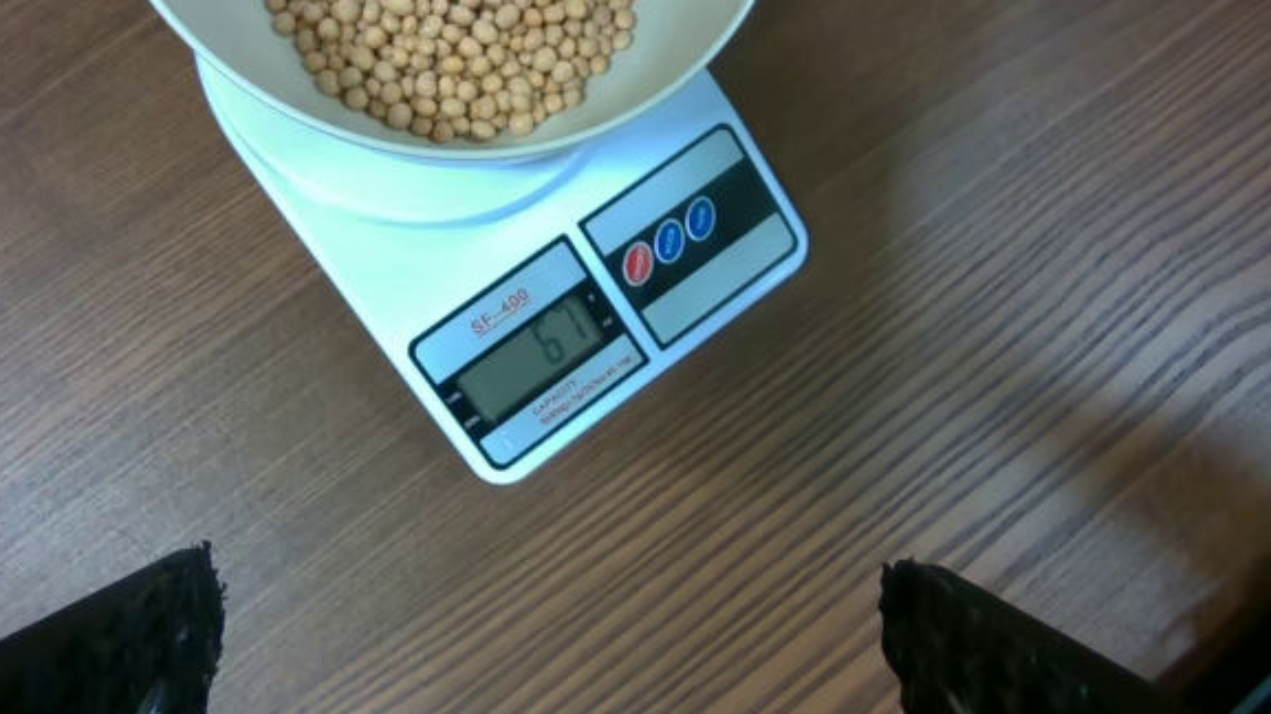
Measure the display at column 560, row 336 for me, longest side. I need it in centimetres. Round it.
~5 centimeters

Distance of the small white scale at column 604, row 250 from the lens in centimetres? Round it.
~25 centimeters

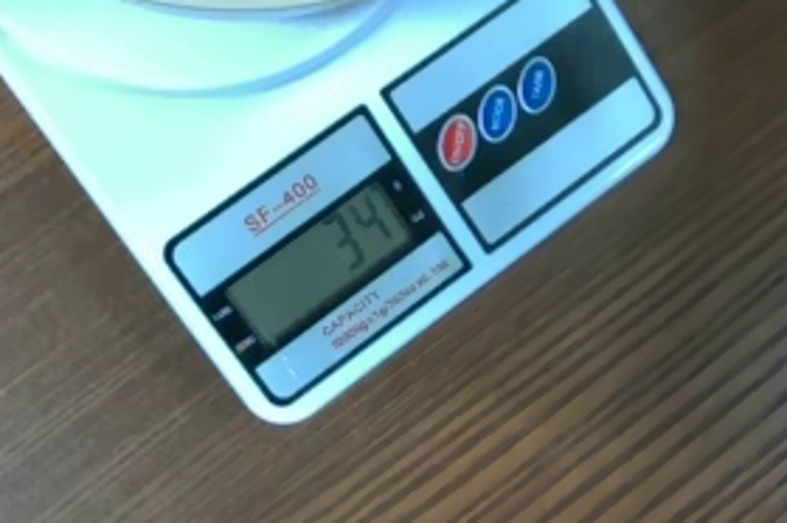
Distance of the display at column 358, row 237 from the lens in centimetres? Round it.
~25 centimeters

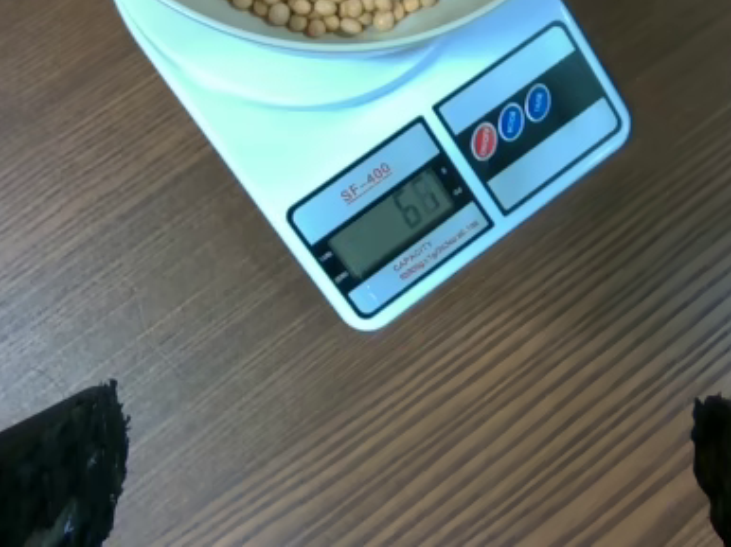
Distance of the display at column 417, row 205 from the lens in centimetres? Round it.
~25 centimeters

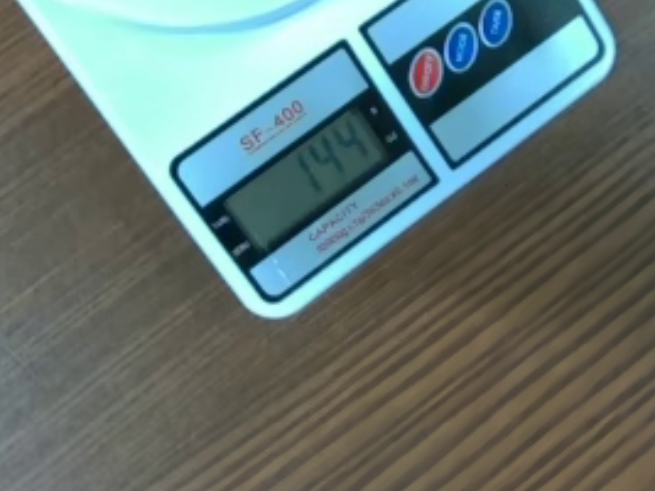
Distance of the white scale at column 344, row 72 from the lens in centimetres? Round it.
~25 centimeters

